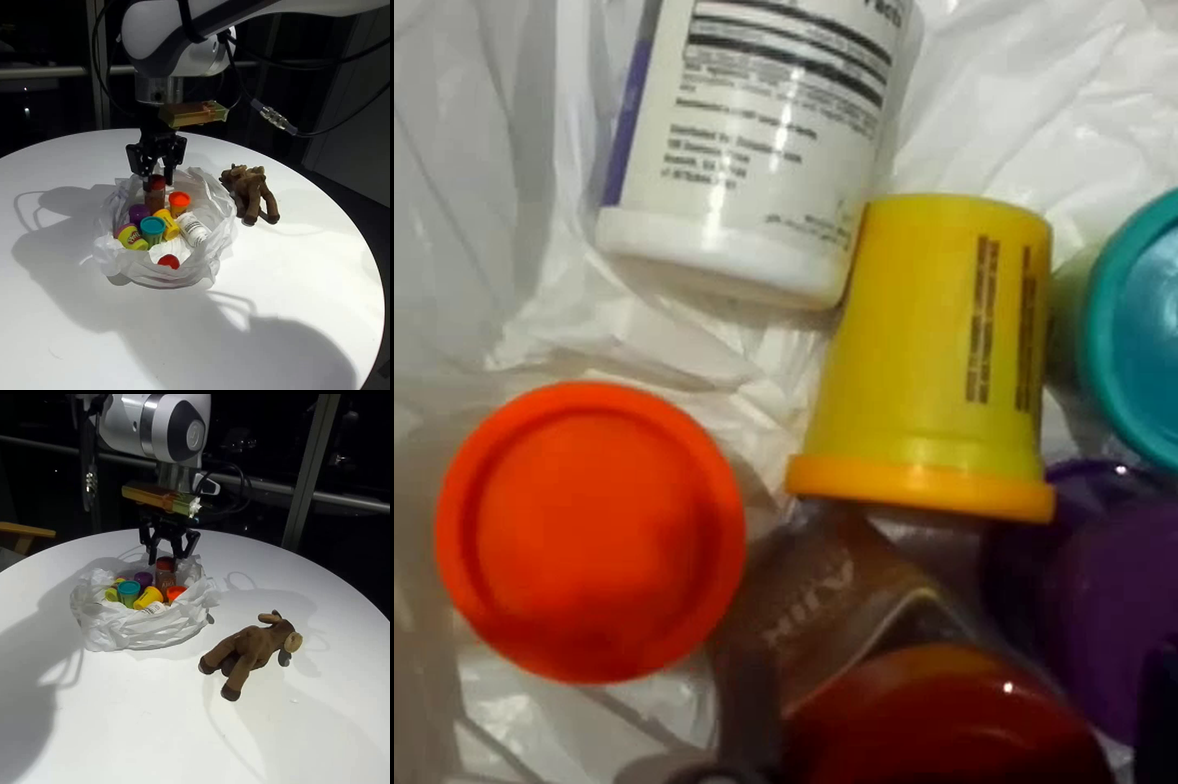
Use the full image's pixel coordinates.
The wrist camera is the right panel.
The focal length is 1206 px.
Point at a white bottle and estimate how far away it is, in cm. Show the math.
Position in the image: (750, 227)
Edges: (628, 84), (884, 140)
Apparent size = sqrt((884 - 628)^2 + (140 - 84)^2) = 262 px
Physical size ≈ 4.4 cm
Distance from the camera = focal length * physical size / apparent size = 1206 * 4.4 / 262 = 20.3 cm
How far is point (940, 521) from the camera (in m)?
0.249
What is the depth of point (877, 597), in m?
0.195
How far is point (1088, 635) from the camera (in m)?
0.207
